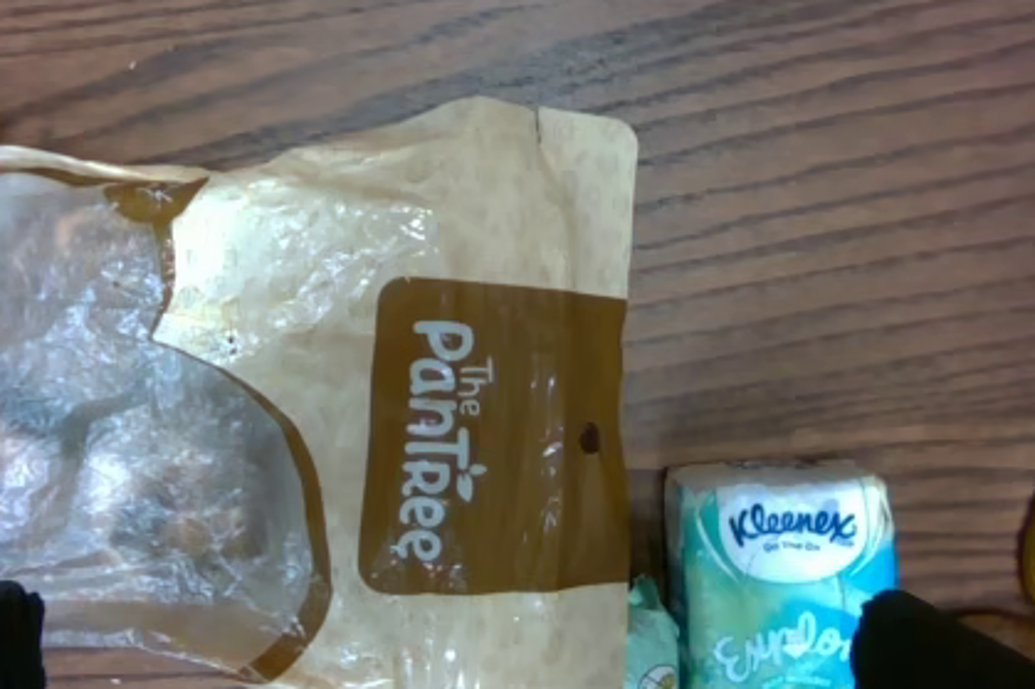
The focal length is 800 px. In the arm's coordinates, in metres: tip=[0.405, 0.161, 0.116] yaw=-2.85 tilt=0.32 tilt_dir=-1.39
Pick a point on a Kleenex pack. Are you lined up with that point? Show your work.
Kleenex pack: pixel (779, 527)
Spot straight below the gripper: (458, 452)
Gap right in the image ≈ 0.078 m
Gap up in the image ≈ -0.022 m
Image right, in the arm's axes = (cos(yaw), sin(yaw)) = (cos(-2.85), sin(-2.85)) = (-0.958, -0.287)
Image up, in the arm's axes = (-sin(yaw), cos(yaw)) = (0.287, -0.958)
Move = gap right * image right + gap up * image up = 0.078 * (-0.958, -0.287) + (-0.022) * (0.287, -0.958) = (-0.081, -0.001) m
Target = tip + move = (0.405, 0.161) + (-0.081, -0.001) = (0.324, 0.160) m
Distance to move = sqrt((-0.081)^2 + (-0.001)^2) = 0.081 m
Lined up (within 0.02 m)? 0.081 >= 0.02, so no
